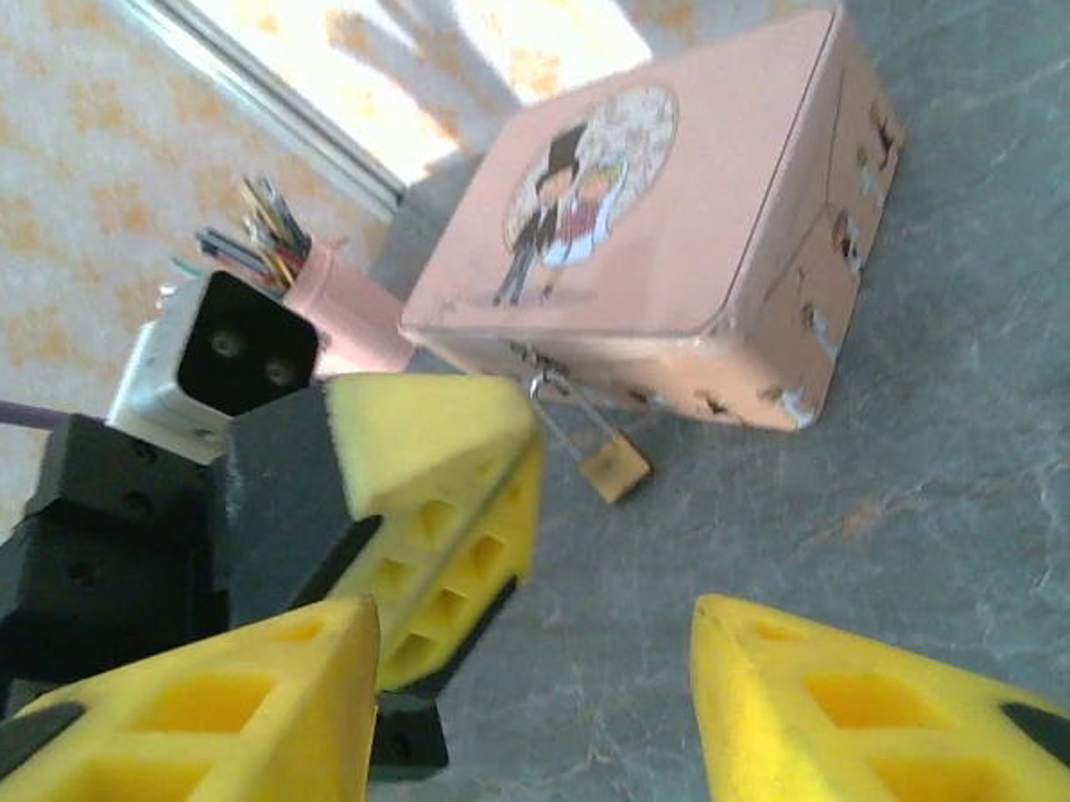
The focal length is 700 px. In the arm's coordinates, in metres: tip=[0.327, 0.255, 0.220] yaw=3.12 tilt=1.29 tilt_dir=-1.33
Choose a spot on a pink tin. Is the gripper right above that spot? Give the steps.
Pink tin: pixel (671, 210)
Going straight down, the gripper lands: below the image
Gap right in the image ~ -0.017 m
Gap up in the image ~ 0.223 m
Image right, in the arm's axes = (cos(yaw), sin(yaw)) = (cos(3.12), sin(3.12)) = (-1.000, 0.022)
Image up, in the arm's axes = (-sin(yaw), cos(yaw)) = (-0.022, -1.000)
Move = gap right * image right + gap up * image up = -0.017 * (-1.000, 0.022) + 0.223 * (-0.022, -1.000) = (0.012, -0.223) m
New position = tip + move = (0.327, 0.255) + (0.012, -0.223) = (0.339, 0.032) m
Length of the move = sqrt(0.012**2 + (-0.223)**2) = 0.223 m
Lined up (within 0.02 m)? 0.223 >= 0.02, so no
